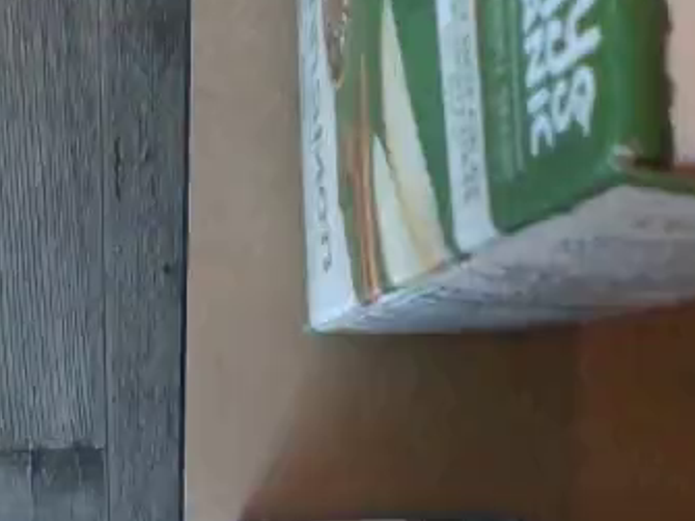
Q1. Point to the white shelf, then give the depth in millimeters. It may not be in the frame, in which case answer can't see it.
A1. can't see it

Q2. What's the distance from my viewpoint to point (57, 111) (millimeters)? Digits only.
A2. 378

